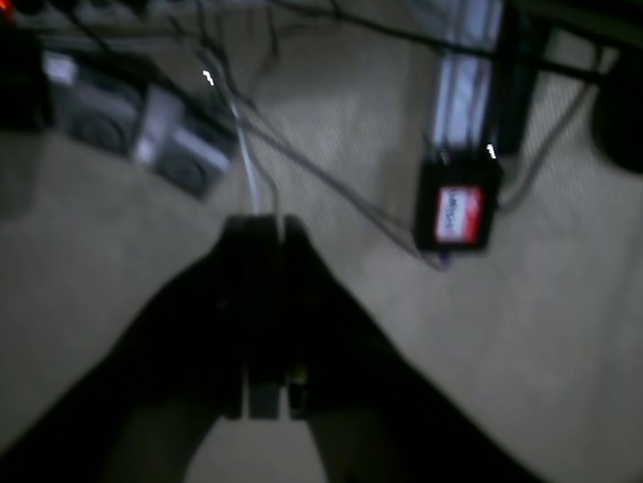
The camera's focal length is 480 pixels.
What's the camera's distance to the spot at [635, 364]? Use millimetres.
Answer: 293 millimetres
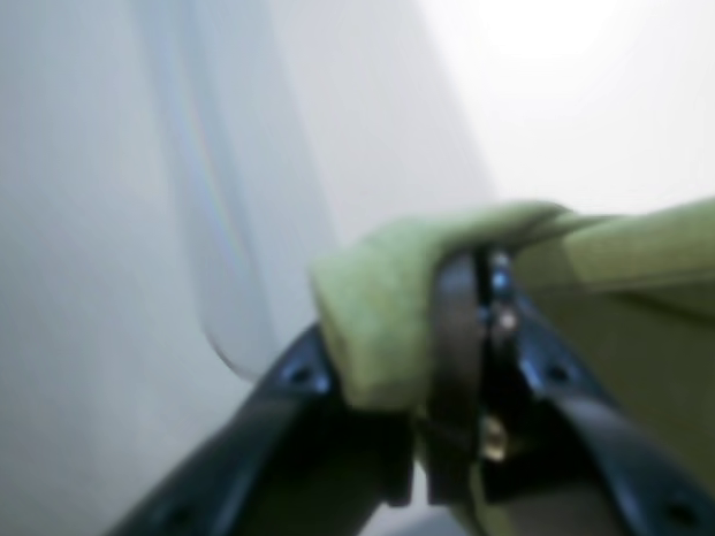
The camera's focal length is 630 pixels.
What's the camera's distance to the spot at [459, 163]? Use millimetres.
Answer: 440 millimetres
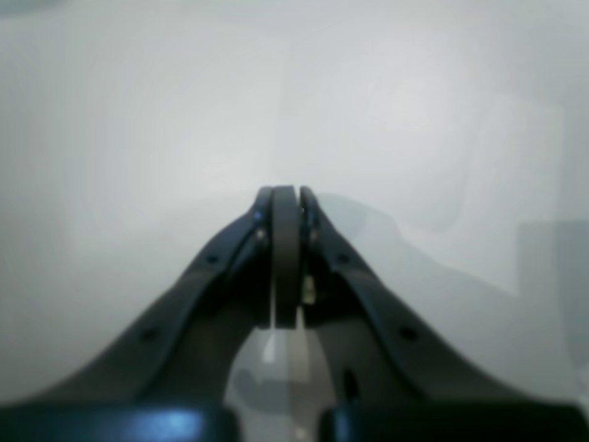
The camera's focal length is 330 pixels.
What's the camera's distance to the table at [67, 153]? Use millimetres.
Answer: 152 millimetres
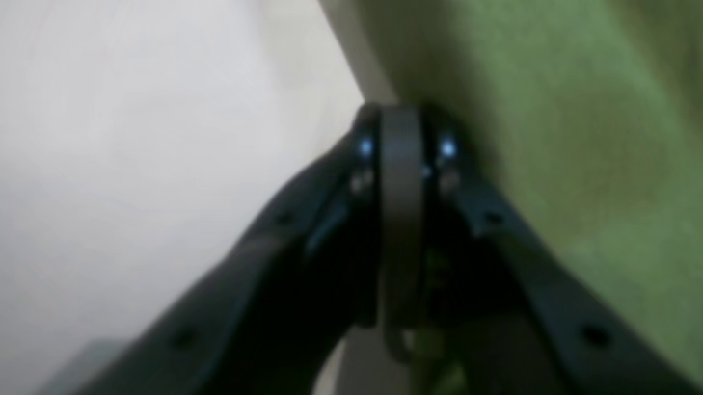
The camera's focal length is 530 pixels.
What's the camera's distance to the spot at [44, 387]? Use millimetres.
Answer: 105 millimetres
